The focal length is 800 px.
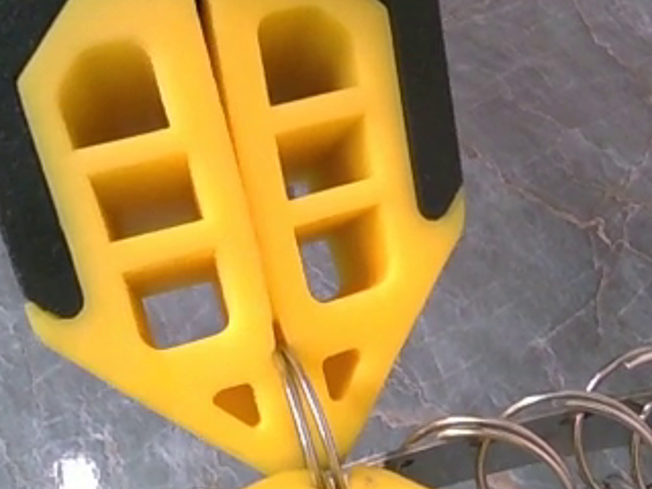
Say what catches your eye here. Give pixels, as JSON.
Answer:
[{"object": "keyring", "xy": [311, 422]}]

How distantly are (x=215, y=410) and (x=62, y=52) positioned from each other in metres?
0.04

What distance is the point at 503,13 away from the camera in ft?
1.19

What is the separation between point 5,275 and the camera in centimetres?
31.8

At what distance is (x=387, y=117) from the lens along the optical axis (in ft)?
0.31

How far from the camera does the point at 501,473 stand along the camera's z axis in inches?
9.65

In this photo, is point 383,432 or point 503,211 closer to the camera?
point 383,432

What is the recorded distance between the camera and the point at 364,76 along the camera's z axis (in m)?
0.09

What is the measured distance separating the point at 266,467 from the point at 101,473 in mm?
186

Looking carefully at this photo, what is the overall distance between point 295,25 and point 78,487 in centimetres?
21.4

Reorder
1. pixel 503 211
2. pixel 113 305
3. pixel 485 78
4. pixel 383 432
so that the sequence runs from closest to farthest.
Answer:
pixel 113 305
pixel 383 432
pixel 503 211
pixel 485 78

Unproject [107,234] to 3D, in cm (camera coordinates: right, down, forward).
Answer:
(-2.4, -0.1, 8.9)

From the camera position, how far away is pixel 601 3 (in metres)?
0.36

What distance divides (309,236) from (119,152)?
26 mm

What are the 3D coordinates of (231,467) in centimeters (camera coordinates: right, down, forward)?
(-3.0, 7.1, 25.8)

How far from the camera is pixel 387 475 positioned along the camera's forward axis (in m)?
0.09

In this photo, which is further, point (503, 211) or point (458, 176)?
point (503, 211)

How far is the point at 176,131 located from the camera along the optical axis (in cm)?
8.9
